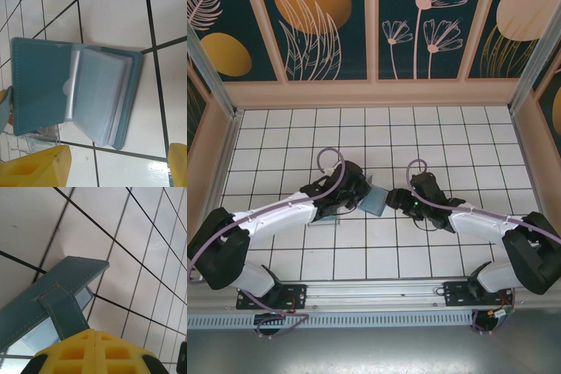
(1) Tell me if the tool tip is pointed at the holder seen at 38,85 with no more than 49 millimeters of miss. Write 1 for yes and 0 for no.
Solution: 0
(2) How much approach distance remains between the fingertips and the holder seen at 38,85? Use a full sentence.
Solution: Along the gripper's pointing direction, the holder seen at 38,85 lies ahead of the fingertips by 78 millimeters.
